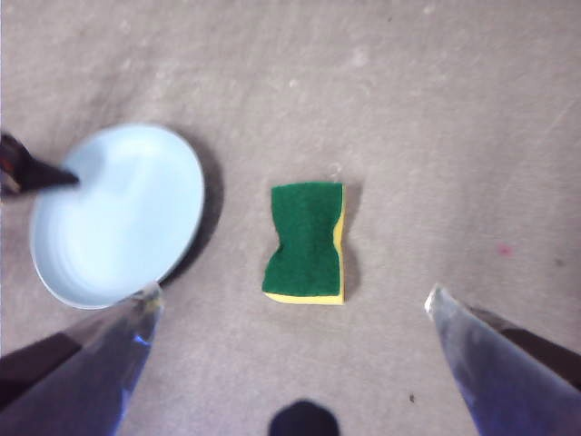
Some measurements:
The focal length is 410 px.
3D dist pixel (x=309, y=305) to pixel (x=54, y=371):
28.6 cm
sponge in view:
yes
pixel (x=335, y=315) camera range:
34.4 cm
